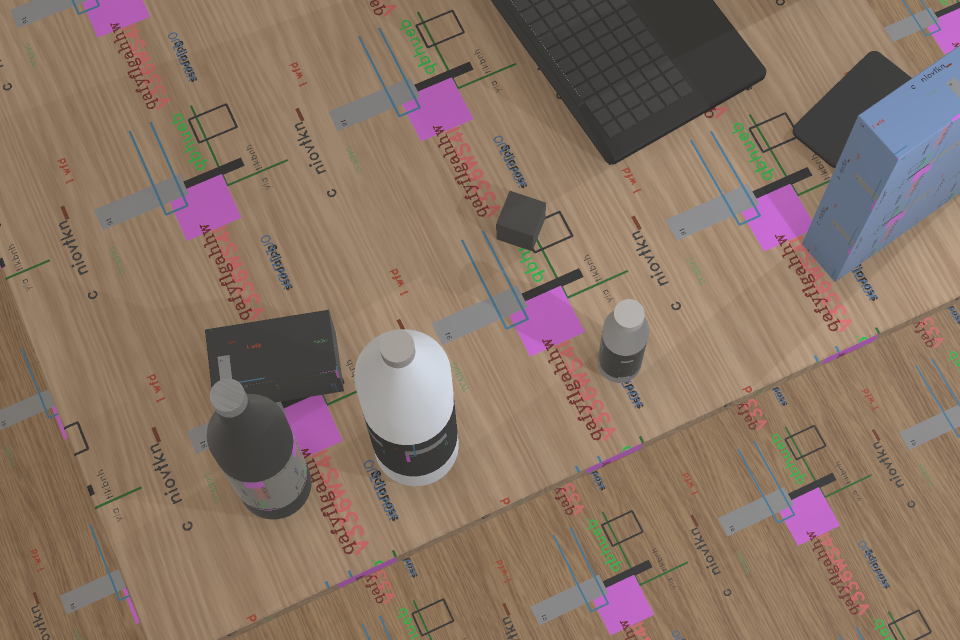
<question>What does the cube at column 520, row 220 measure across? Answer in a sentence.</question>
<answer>It's about 0.05 m across.</answer>
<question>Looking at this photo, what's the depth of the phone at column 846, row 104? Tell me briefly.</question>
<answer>Close to 1.79 m.</answer>
